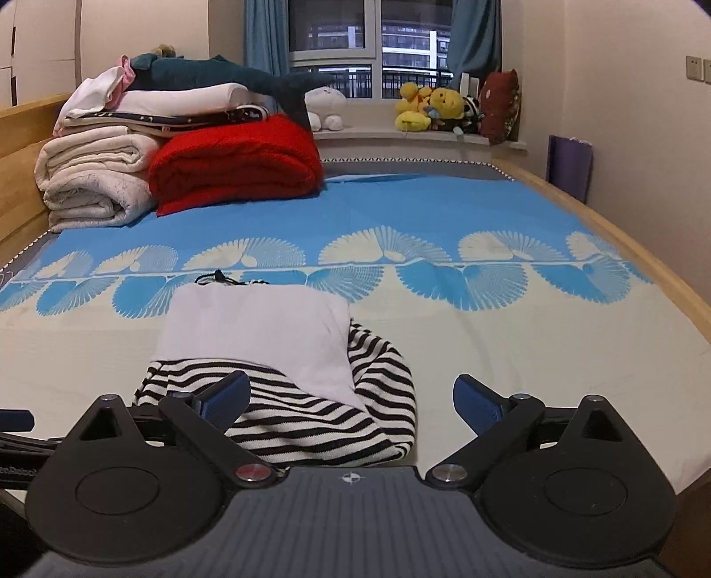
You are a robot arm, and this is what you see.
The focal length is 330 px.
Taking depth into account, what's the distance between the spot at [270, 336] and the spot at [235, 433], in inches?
5.0 inches

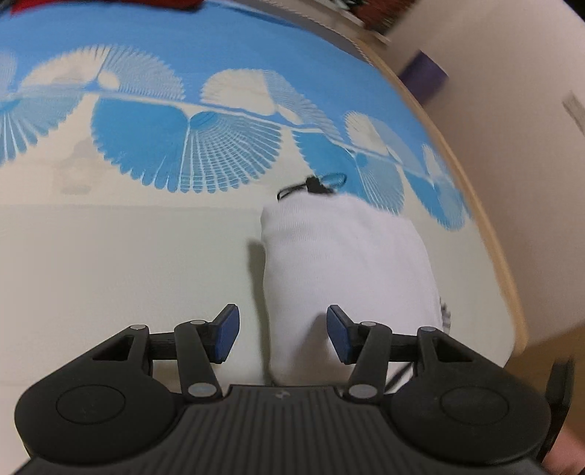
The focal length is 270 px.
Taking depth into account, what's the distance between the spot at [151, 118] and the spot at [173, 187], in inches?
4.7 inches

